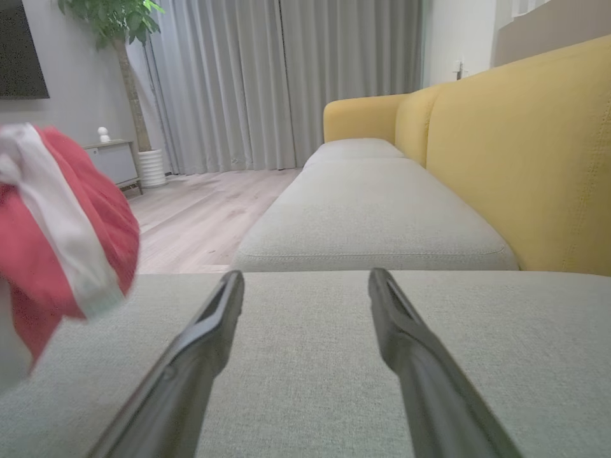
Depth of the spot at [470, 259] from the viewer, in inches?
Around 21.8 inches

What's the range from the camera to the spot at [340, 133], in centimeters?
Around 278.2 centimeters

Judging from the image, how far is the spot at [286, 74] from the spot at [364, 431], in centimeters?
Around 377.4 centimeters

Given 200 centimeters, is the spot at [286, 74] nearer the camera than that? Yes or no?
No

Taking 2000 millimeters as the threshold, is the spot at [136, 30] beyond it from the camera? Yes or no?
Yes

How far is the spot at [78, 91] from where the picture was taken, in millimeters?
Around 2721 millimeters

